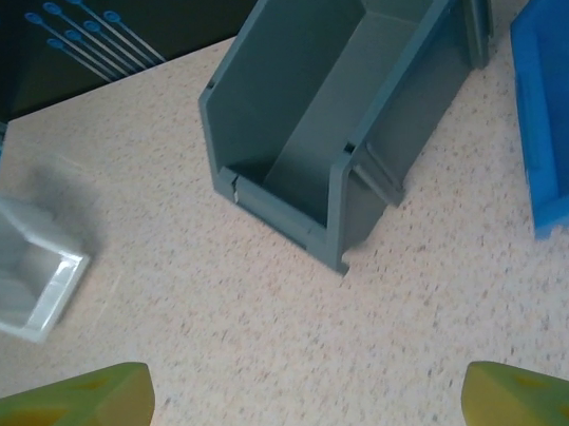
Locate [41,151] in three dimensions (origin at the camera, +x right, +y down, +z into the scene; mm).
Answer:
(-387, -98, 673)

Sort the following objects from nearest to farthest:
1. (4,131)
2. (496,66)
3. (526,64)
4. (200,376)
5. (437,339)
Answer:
(526,64)
(437,339)
(496,66)
(200,376)
(4,131)

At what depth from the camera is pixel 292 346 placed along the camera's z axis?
365 mm

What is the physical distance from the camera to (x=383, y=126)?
10.68 inches

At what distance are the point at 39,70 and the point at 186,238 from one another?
0.38 meters

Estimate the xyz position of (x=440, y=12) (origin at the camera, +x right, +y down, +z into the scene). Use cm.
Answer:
(9.6, -12.3, 25.2)

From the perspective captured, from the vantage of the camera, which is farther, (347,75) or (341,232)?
(347,75)

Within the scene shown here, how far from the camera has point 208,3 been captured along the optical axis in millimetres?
481

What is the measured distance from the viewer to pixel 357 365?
13.09 inches

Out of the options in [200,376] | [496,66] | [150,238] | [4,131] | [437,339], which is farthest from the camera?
[4,131]

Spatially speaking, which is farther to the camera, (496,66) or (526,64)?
(496,66)

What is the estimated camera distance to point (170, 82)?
55.5cm

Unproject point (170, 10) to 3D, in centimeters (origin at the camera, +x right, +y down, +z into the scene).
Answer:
(-13.3, -23.7, 49.3)

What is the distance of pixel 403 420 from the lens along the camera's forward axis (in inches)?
11.93

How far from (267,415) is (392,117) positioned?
10.69 inches

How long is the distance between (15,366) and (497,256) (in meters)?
0.60

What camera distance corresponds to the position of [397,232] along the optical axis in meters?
0.35

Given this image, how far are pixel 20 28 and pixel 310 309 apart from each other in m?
0.51

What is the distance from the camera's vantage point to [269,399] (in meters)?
0.36

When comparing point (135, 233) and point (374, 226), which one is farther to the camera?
point (135, 233)

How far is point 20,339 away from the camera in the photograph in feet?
1.86

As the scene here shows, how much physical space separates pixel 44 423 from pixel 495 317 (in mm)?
298

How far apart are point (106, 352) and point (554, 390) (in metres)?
0.50
